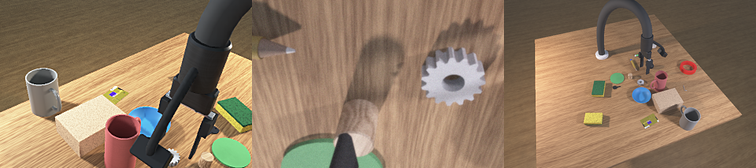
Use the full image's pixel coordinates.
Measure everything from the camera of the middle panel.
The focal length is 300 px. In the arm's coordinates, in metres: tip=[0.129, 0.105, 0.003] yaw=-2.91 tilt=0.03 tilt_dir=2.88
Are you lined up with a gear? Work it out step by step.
Gear: at (449, 66)
Going straight down, the gripper lands at: (428, 33)
Offset right in the picture ≈ 0.013 m
Offset up in the picture ≈ -0.018 m
Picture right, in the arm's axes = (cos(yaw), sin(yaw)) = (cos(-2.91), sin(-2.91)) = (-0.973, -0.230)
Picture up, in the arm's axes = (-sin(yaw), cos(yaw)) = (0.230, -0.973)
Move = offset right · picture right + offset up · picture up = 0.013 · (-0.973, -0.230) + (-0.018) · (0.230, -0.973) = (-0.017, 0.015) m
New position = tip + move = (0.129, 0.105) + (-0.017, 0.015) = (0.112, 0.120) m
Distance to move = √((-0.017)² + 0.015²) = 0.023 m
Lined up (within 0.02 m)? 0.023 ≥ 0.02, so no
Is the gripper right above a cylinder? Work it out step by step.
Cylinder: at (359, 124)
Going straight down, the gripper lands at: (428, 33)
Offset right in the picture ≈ -0.048 m
Offset up in the picture ≈ -0.055 m
Picture right, in the arm's axes = (cos(yaw), sin(yaw)) = (cos(-2.91), sin(-2.91)) = (-0.973, -0.230)
Picture up, in the arm's axes = (-sin(yaw), cos(yaw)) = (0.230, -0.973)
Move = offset right · picture right + offset up · picture up = -0.048 · (-0.973, -0.230) + (-0.055) · (0.230, -0.973) = (0.034, 0.065) m
New position = tip + move = (0.129, 0.105) + (0.034, 0.065) = (0.163, 0.170) m
Distance to move = √(0.034² + 0.065²) = 0.073 m
Lined up (within 0.02 m)? 0.073 ≥ 0.02, so no
